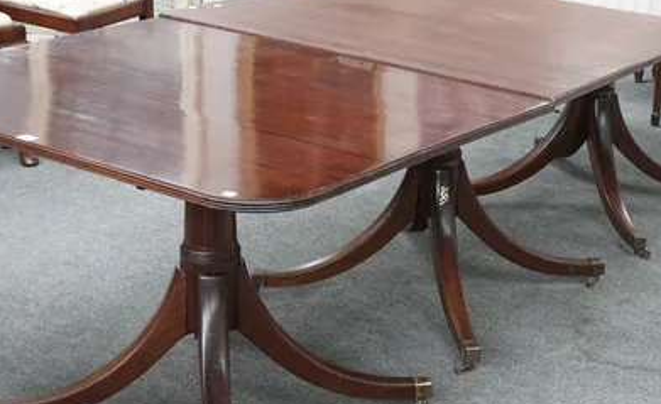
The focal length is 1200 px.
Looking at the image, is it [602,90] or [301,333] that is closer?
[301,333]

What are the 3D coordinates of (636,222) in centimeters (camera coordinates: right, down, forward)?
(88, 6, 343)

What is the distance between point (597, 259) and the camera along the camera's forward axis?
3028 millimetres

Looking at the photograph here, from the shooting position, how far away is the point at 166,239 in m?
3.24

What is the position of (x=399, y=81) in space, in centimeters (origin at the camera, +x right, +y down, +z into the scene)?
(13, -22, 225)

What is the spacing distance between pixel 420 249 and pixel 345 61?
934 millimetres

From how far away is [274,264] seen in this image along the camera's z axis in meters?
3.10

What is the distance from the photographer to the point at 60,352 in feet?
8.66

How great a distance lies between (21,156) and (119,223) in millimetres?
633

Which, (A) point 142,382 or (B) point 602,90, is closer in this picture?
(A) point 142,382

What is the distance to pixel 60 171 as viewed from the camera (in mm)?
3736

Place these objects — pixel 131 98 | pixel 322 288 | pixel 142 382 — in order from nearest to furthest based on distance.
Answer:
pixel 131 98
pixel 142 382
pixel 322 288

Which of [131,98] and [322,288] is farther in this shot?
[322,288]

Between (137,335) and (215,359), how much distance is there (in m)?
0.38

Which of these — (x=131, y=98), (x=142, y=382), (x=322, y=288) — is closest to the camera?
(x=131, y=98)

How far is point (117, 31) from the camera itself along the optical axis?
99.6 inches

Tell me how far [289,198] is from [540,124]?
8.98ft

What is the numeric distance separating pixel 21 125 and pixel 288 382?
2.96 ft

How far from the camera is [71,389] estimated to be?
232 cm

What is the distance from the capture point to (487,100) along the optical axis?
7.04ft

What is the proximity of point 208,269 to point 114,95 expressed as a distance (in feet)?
1.18

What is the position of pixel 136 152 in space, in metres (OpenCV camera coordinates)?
(-0.29, -0.07, 1.82)

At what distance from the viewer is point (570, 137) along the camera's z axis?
11.4 feet
